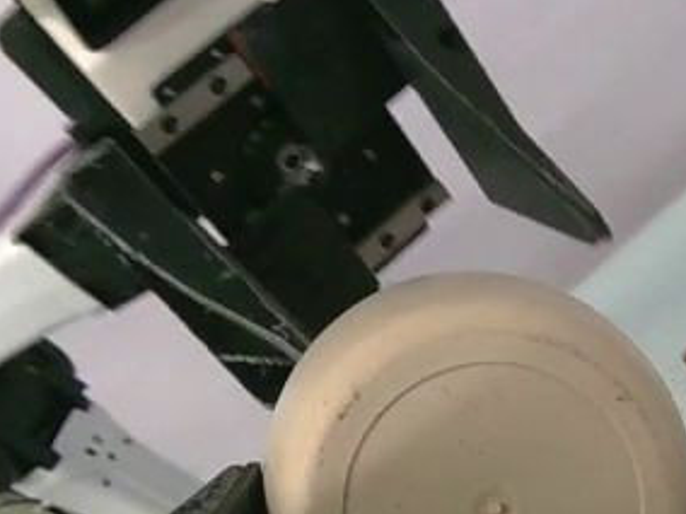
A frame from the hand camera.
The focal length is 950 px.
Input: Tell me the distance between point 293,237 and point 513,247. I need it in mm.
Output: 656 millimeters
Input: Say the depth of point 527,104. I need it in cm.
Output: 90.4 centimeters
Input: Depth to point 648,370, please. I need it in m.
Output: 0.117 meters
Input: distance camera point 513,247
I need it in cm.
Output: 96.0 centimeters
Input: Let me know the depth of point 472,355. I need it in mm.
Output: 112 millimeters
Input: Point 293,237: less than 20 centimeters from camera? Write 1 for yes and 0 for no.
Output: 0
